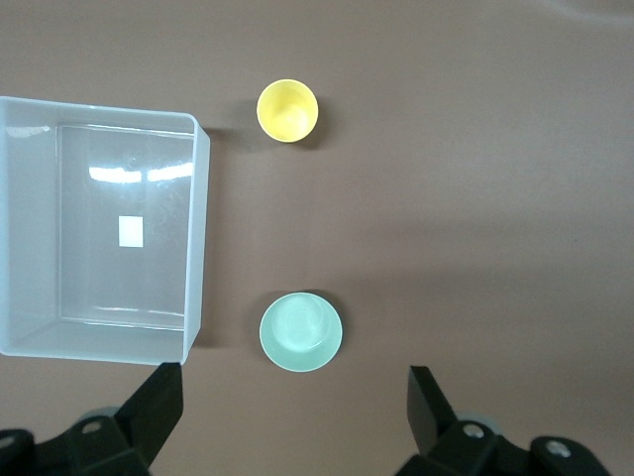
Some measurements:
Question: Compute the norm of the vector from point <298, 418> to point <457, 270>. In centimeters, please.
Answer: About 34.6 centimeters.

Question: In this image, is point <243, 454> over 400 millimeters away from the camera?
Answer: Yep.

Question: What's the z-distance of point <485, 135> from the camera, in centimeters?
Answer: About 57.5 centimeters.

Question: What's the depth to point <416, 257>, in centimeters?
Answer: About 59.2 centimeters.

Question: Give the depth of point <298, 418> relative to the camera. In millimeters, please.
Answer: About 616 millimeters.

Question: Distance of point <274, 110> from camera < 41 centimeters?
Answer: Nope.

